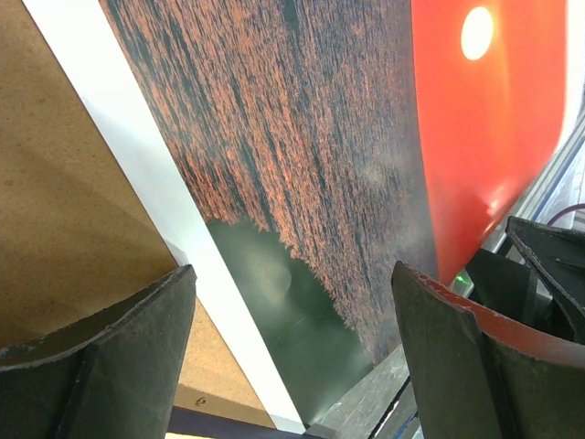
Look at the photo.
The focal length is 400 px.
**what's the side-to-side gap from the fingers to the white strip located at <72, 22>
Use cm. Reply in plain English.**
Taken left-right from the claw, the white strip located at <72, 22> is located 5.3cm left.

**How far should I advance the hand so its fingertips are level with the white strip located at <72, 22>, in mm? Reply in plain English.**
The gripper's remaining advance to be level with the white strip located at <72, 22> is 19mm.

